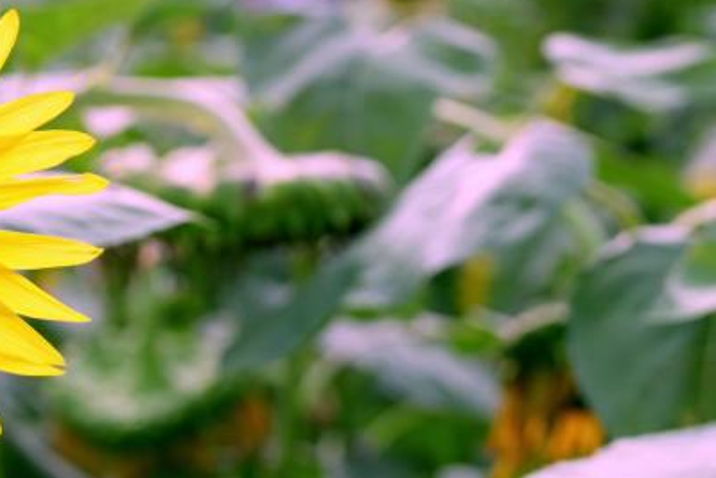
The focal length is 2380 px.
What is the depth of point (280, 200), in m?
1.857
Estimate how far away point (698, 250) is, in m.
1.753
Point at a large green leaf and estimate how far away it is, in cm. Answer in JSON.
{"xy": [472, 209], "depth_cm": 181.5}
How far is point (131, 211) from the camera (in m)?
1.607
